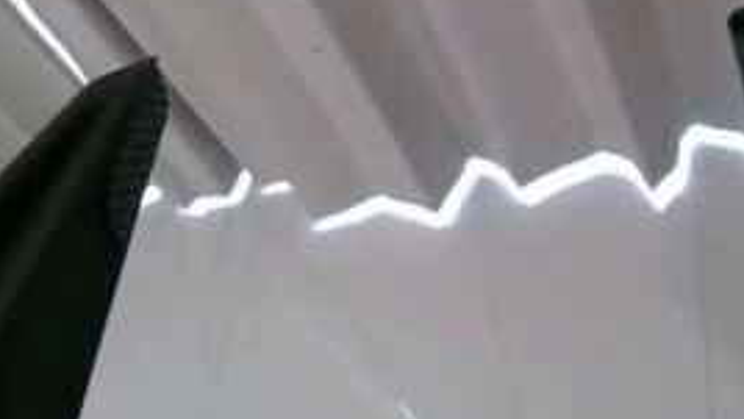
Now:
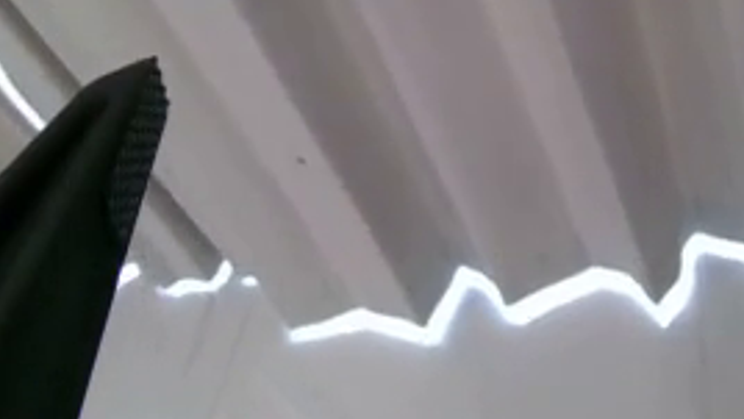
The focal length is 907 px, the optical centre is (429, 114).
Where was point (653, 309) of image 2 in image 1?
[651, 194]
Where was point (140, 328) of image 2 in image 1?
[161, 249]
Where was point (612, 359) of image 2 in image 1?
[615, 244]
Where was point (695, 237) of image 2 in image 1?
[693, 128]
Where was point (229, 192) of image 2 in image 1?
[242, 105]
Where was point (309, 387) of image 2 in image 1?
[328, 286]
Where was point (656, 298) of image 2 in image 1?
[653, 184]
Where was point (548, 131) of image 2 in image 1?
[547, 28]
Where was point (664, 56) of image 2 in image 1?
out of view
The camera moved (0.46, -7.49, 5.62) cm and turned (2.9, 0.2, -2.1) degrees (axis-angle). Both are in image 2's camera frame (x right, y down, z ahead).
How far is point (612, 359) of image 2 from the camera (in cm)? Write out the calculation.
Match in image 1: (615, 244)
Lens distortion: small
Without the rotation = (615, 244) rotated by (-2.9, -0.2, 2.1) degrees = (608, 298)
Disparity in y = 298 − 359 = -61 px
Pixels from centre = 298 − 114 = 184 px
Depth = (focal length × move down − pixels from centre × move ahead) ÷ disparity = (907 × (-7.49) − 184 × 5.62) ÷ (-61) = (-6793.43 − 1034.08) ÷ (-61) = -7827.51 ÷ (-61) = 128.3 cm
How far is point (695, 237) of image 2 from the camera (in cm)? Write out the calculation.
Match in image 1: (693, 128)
Lens distortion: small
Without the rotation = (693, 128) rotated by (-2.9, -0.2, 2.1) degrees = (689, 184)
Disparity in y = 184 − 237 = -53 px
Pixels from centre = 184 − 114 = 70 px
Depth = (focal length × move down − pixels from centre × move ahead) ÷ disparity = (907 × (-7.49) − 70 × 5.62) ÷ (-53) = (-6793.43 − 393.4) ÷ (-53) = -7186.83 ÷ (-53) = 135.6 cm
